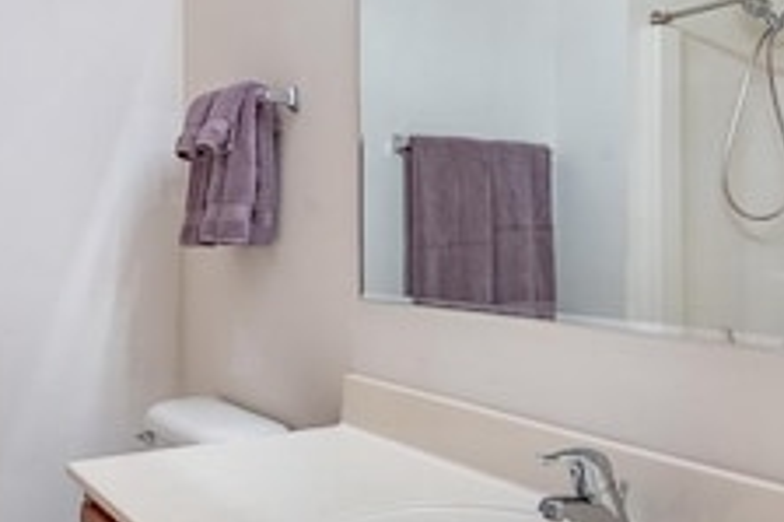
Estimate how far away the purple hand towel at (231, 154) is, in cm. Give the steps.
Edges: (235, 83), (222, 246)
True size ≈ 36.7 cm
Size in the image = sqrt((235 - 222)^2 + (246 - 83)^2) = 164 px
Focal length ≈ 850 px
Distance from the camera = focal length * true size / size in the image = 850 * 36.7 / 164 = 190.2 cm
